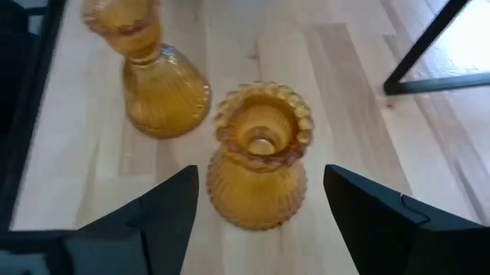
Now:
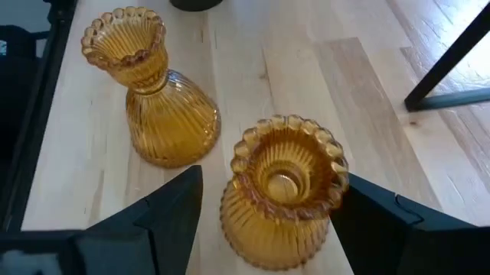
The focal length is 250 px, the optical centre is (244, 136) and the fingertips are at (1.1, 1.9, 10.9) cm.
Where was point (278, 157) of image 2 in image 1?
[257, 121]
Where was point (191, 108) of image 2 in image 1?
[183, 82]
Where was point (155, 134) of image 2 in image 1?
[149, 105]
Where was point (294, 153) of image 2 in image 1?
[271, 116]
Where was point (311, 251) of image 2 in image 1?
[288, 213]
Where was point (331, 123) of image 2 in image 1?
[314, 103]
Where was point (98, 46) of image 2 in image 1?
[97, 15]
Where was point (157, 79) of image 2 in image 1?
[152, 50]
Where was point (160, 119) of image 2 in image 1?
[154, 91]
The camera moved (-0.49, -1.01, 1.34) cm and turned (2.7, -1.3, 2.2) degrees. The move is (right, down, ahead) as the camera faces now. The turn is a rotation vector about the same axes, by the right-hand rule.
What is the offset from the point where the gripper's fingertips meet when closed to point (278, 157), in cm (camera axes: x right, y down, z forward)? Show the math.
Match in image 1: (257, 121)
Lens distortion: small
With the camera's turn undone = (257, 121) rotated by (-2.7, 1.3, -2.2) degrees = (262, 132)
Parallax in y = 132 - 157 = -25 px
Pixels from centre = 132 - 136 = -4 px
Depth = (focal length * move down - pixels from centre * move ahead) / parallax = (250 * (-1.01) - (-4) * 1.34) / (-25) = (-252.5 - (-5.36)) / (-25) = -247.14 / (-25) = 9.9 cm
Right of the camera = (x - centre x) * depth / focal length = (278 - 244) * 9.9 / 250 = 1.3 cm
Down from the camera = (y - centre y) * depth / focal length = (157 - 136) * 9.9 / 250 = 0.8 cm
From the fingertips = (right, down, depth) - fingertips = (1.3, 0.8, 9.9) - (1.1, 1.9, 10.9) = (0.2, -1.1, -1.0) cm
Would closing now pinch that exact spot? maybe
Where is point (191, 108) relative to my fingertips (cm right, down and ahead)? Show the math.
Match in image 1: (183, 82)
Lens distortion: small, but the shift is too small to rely on once the turn is undone
Estimated depth ~ 16.1 cm
Right of the camera = (x - centre x) * depth / focal length = (191 - 244) * 16.1 / 250 = -3.4 cm
Down from the camera = (y - centre y) * depth / focal length = (108 - 136) * 16.1 / 250 = -1.8 cm
From the fingertips = (right, down, depth) - fingertips = (-3.4, -1.8, 16.1) - (1.1, 1.9, 10.9) = (-4.5, -3.7, 5.2) cm
Would closing now pinch that exact spot? no
